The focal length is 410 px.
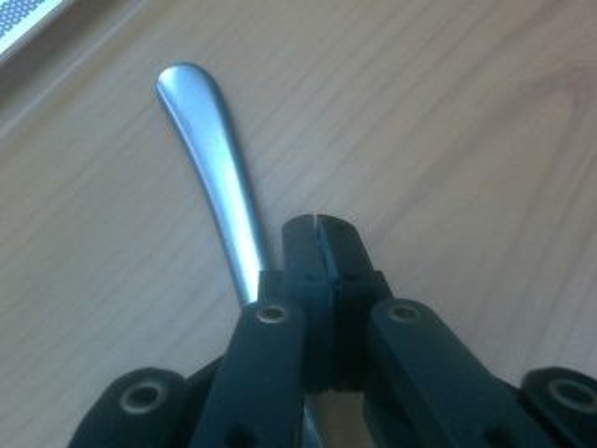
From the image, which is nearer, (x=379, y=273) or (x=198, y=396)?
(x=198, y=396)

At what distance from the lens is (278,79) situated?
133mm

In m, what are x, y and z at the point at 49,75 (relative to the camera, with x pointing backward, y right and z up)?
(-0.128, -0.082, 0.049)

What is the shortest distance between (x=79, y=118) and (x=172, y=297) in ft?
0.216

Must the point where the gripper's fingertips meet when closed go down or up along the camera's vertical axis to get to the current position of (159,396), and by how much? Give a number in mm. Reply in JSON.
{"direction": "down", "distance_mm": 16}

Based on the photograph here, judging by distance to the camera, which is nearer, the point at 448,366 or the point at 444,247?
the point at 448,366

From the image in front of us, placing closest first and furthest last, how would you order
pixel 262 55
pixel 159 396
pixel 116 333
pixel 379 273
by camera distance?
pixel 159 396, pixel 379 273, pixel 116 333, pixel 262 55

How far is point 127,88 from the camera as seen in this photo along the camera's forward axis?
129 mm

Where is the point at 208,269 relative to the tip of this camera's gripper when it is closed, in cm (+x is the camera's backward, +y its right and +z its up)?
(-0.1, -2.9, -0.6)

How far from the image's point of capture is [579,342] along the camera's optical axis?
11.3 centimetres

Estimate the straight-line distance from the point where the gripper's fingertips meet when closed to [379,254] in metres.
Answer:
0.020

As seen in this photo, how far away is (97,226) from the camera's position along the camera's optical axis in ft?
0.382

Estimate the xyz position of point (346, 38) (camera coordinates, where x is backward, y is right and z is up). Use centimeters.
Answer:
(-13.8, 1.6, 6.3)

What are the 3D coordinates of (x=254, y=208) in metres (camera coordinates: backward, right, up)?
(-0.118, -0.013, 0.005)

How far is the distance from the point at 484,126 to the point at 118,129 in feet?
0.379

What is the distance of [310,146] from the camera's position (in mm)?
126

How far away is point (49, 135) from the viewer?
0.123 meters

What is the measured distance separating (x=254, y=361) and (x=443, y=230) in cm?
8.0

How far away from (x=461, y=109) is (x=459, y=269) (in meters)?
0.052

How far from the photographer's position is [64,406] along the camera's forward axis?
103mm

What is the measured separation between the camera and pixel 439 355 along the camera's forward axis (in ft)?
0.204

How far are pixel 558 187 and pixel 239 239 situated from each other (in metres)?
0.097

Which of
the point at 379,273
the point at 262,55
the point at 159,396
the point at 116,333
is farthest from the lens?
the point at 262,55

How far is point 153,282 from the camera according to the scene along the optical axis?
0.113 m

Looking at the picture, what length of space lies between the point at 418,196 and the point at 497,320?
0.040 meters

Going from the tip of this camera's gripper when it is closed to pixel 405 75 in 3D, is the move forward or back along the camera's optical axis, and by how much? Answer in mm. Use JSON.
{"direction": "forward", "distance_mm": 21}
